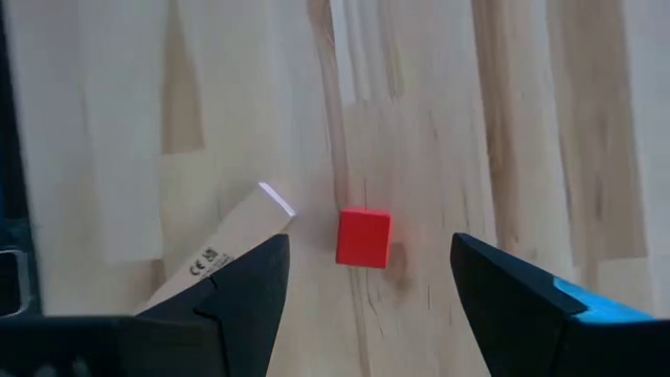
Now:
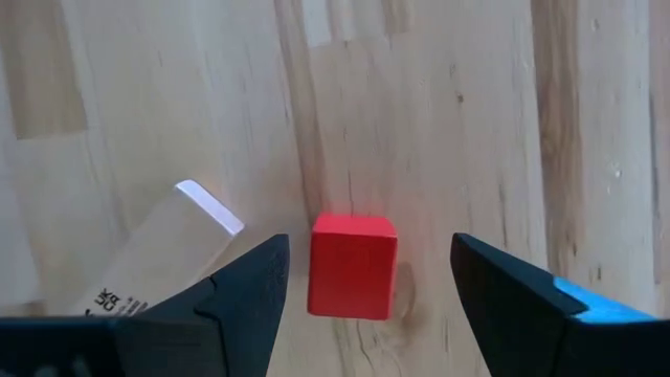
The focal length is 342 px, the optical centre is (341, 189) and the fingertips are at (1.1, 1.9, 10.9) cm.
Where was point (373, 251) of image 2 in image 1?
[377, 229]
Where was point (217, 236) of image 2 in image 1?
[281, 216]
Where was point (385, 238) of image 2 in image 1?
[384, 216]
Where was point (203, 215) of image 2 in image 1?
[273, 203]
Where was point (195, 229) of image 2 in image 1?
[268, 211]
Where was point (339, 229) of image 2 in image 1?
[357, 215]
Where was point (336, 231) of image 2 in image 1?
[355, 216]
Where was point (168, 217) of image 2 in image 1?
[251, 204]
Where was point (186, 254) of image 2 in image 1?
[261, 227]
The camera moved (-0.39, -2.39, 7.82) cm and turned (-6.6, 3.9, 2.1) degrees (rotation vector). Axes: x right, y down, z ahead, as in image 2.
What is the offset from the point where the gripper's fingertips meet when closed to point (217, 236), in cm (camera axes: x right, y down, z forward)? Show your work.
In image 1: (281, 216)
Lens distortion: small
Corrected for the turn = (281, 216) rotated by (6.6, -3.9, -2.1) degrees = (257, 179)
Shift in y = 179 - 236 = -57 px
Pixels from centre = 179 - 189 = -10 px
Depth = (focal length · move down - pixels from centre · move ahead) / shift = (342 · (-2.39) - (-10) · 7.82) / (-57) = (-817.38 - (-78.2)) / (-57) = -739.18 / (-57) = 13.0 cm
Right of the camera = (x - centre x) · depth / focal length = (217 - 341) · 13.0 / 342 = -4.7 cm
Down from the camera = (y - centre y) · depth / focal length = (236 - 189) · 13.0 / 342 = 1.8 cm
From the fingertips = (right, down, depth) - fingertips = (-4.7, 1.8, 13.0) - (1.1, 1.9, 10.9) = (-5.8, -0.1, 2.1) cm
Between the fingers? no
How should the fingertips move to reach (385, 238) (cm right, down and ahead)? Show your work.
In image 1: (384, 216)
Lens distortion: small
Corrected for the turn = (384, 216) rotated by (6.6, -3.9, -2.1) degrees = (361, 175)
Shift in y = 175 - 238 = -63 px
Pixels from centre = 175 - 189 = -14 px
Depth = (focal length · move down - pixels from centre · move ahead) / shift = (342 · (-2.39) - (-14) · 7.82) / (-63) = (-817.38 - (-109.48)) / (-63) = -707.9 / (-63) = 11.2 cm
Right of the camera = (x - centre x) · depth / focal length = (385 - 341) · 11.2 / 342 = 1.4 cm
Down from the camera = (y - centre y) · depth / focal length = (238 - 189) · 11.2 / 342 = 1.6 cm
From the fingertips = (right, down, depth) - fingertips = (1.4, 1.6, 11.2) - (1.1, 1.9, 10.9) = (0.3, -0.3, 0.3) cm
Between the fingers? yes
